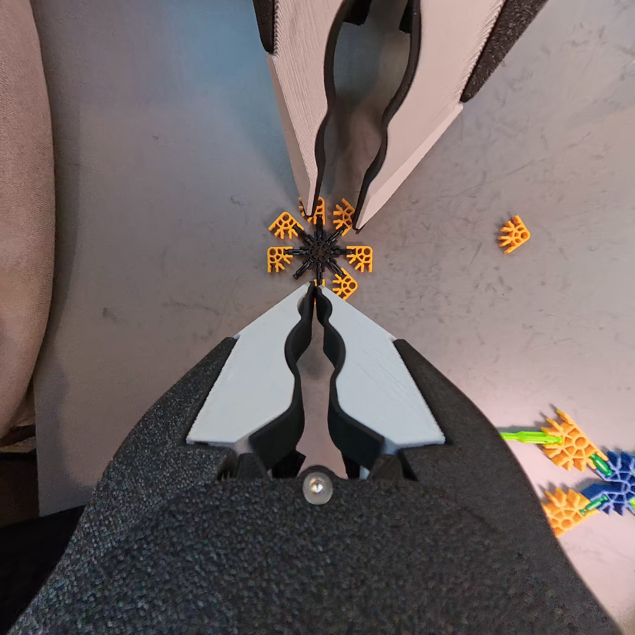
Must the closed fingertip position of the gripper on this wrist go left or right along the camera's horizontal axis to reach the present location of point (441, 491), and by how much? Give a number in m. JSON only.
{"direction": "right", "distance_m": 0.025}

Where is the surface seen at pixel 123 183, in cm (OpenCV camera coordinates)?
(-11.3, -7.8, 15.5)

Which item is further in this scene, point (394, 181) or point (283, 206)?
point (283, 206)

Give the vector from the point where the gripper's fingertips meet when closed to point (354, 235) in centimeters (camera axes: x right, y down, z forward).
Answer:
(2.1, -3.3, 0.0)

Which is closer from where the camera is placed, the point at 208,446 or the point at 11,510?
the point at 208,446

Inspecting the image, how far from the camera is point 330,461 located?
6.70 inches

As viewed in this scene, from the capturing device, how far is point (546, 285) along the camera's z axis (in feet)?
0.49

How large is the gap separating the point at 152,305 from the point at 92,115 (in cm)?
11.1

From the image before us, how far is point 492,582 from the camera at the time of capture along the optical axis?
0.04 metres

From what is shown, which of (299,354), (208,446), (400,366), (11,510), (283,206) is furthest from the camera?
(11,510)

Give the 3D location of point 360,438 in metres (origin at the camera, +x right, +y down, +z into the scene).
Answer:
(0.011, 0.031, 0.068)

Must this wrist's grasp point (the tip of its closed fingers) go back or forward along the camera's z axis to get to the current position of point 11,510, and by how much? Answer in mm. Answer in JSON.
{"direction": "forward", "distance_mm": 40}

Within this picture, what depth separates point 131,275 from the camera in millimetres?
161

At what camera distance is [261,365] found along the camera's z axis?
8.6 centimetres

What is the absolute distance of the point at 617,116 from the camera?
0.454ft

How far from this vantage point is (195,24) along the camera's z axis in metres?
0.14

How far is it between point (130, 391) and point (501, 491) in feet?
0.64

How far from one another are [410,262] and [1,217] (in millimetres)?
214

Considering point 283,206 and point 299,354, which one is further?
point 283,206

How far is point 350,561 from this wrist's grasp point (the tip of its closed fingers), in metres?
0.12

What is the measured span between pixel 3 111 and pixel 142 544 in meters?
0.20

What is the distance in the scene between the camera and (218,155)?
0.15m

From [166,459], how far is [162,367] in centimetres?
12.5

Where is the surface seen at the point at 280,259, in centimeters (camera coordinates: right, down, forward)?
(-2.1, -3.3, 15.3)

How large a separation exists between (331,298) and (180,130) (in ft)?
0.43

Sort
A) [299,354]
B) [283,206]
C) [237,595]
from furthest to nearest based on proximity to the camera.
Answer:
1. [283,206]
2. [299,354]
3. [237,595]

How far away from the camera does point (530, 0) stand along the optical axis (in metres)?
0.08
